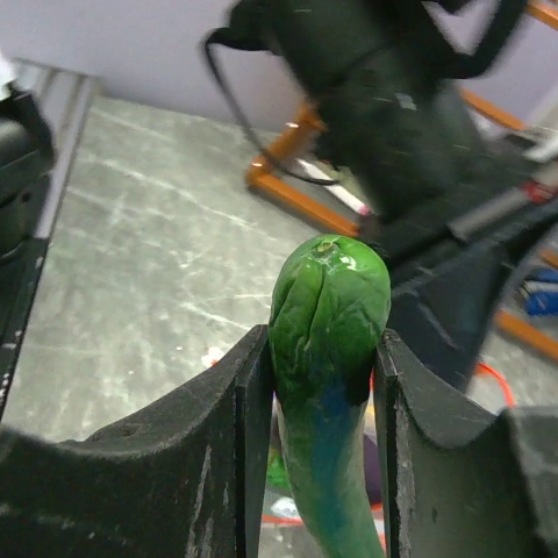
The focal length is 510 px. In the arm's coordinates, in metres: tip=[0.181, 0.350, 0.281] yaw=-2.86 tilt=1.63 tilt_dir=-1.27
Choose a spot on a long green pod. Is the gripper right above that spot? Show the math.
Long green pod: pixel (330, 301)
Where the gripper would land: (325, 339)
Error right in the picture ~ -0.010 m
Error up in the picture ~ -0.013 m (measured in the arm's xy plane; from this camera angle, the point appears above the landing spot)
Picture right, in the arm's axes = (cos(yaw), sin(yaw)) = (cos(-2.86), sin(-2.86)) = (-0.961, -0.278)
Picture up, in the arm's axes = (-sin(yaw), cos(yaw)) = (0.278, -0.961)
Move = error right * picture right + error up * picture up = -0.010 * (-0.961, -0.278) + (-0.013) * (0.278, -0.961) = (0.006, 0.015) m
Goal = tip + move = (0.181, 0.350) + (0.006, 0.015) = (0.187, 0.365) m
Length of the move = sqrt(0.006**2 + 0.015**2) = 0.016 m
Lined up (within 0.02 m)? 0.016 < 0.02, so yes
